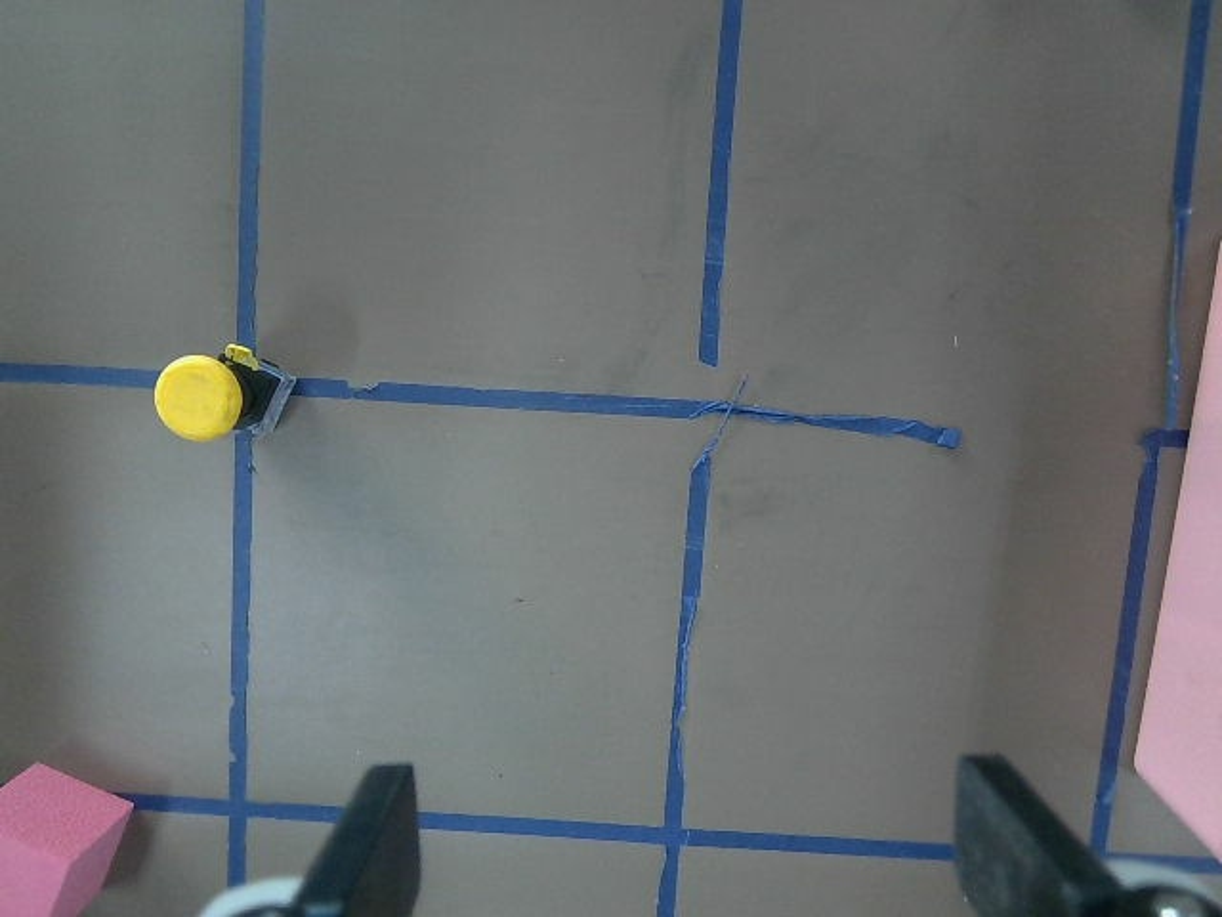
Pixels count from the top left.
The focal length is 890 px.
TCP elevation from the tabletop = 0.314 meters.
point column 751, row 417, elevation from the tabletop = 0.000 meters.
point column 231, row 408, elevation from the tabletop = 0.075 meters.
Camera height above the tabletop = 0.467 meters.
